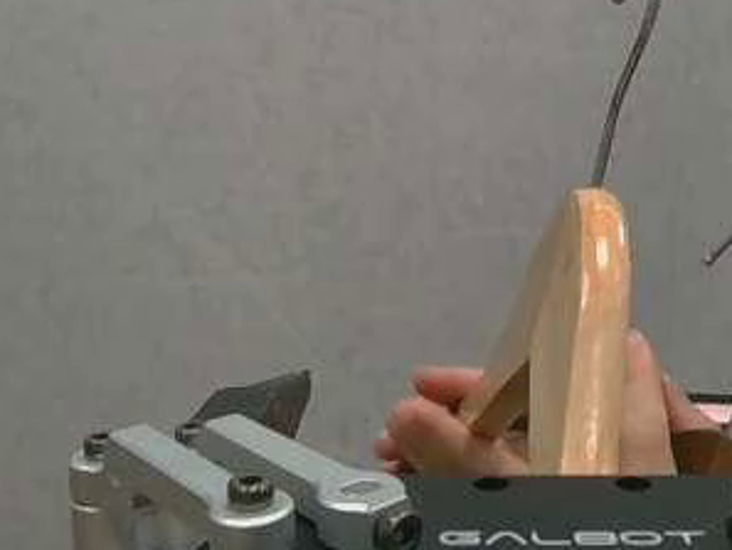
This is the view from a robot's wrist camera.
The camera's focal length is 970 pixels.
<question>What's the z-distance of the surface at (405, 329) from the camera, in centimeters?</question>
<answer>101.9 centimeters</answer>
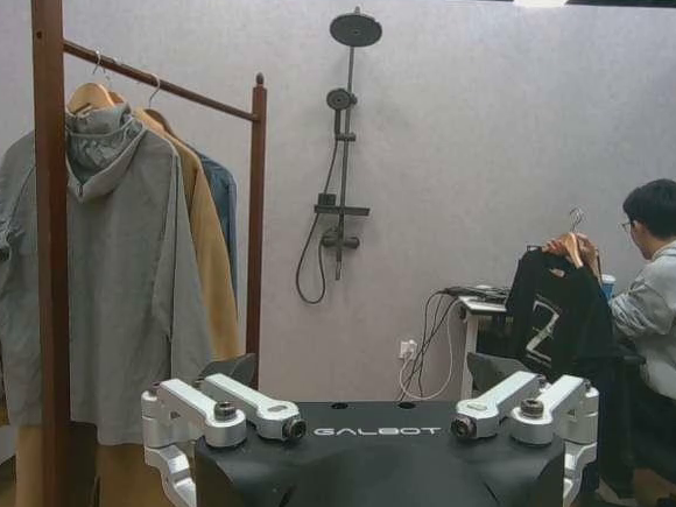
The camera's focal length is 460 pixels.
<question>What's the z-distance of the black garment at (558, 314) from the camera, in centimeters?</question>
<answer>150.4 centimeters</answer>
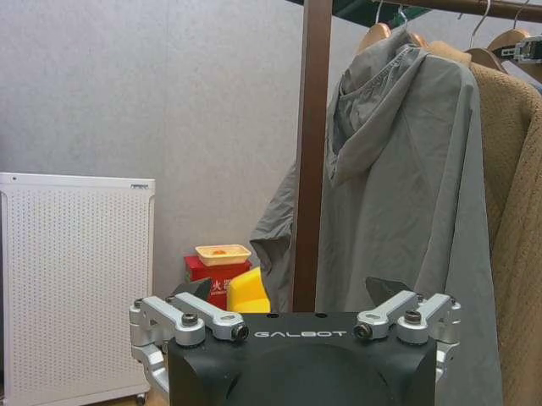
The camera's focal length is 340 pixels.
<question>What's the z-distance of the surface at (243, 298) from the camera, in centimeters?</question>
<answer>181.3 centimeters</answer>
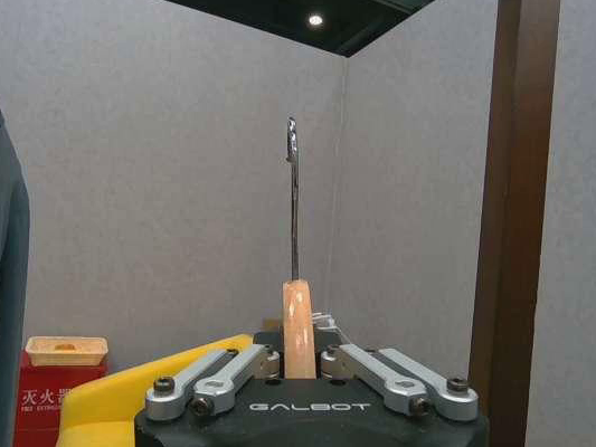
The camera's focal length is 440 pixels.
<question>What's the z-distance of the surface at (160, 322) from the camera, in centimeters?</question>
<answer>156.5 centimeters</answer>
